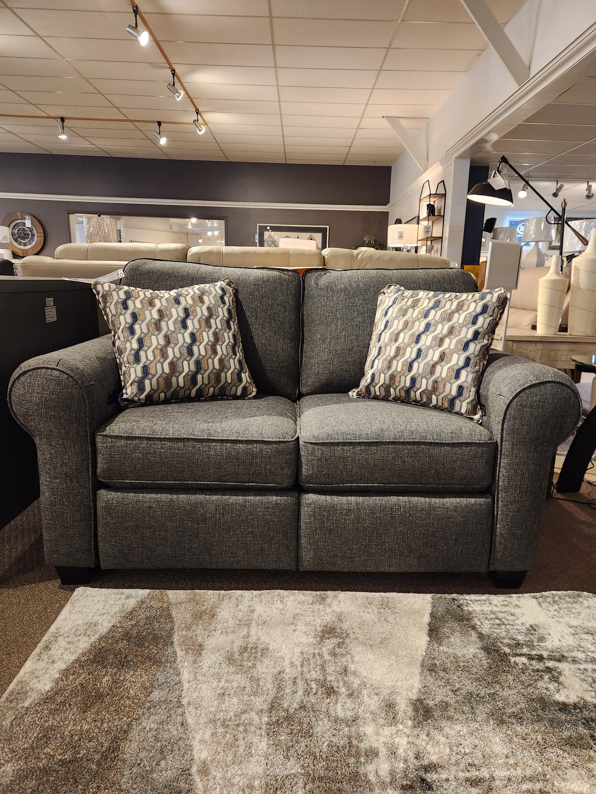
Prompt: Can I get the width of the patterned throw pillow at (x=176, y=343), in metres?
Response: I'd put it at 0.51 m.

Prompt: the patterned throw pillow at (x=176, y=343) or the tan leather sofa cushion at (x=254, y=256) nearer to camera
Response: The patterned throw pillow is closer.

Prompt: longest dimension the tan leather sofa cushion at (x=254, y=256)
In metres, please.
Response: It measures roughly 0.58 m.

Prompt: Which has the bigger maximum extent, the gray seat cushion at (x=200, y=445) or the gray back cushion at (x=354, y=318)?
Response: Larger one: the gray back cushion.

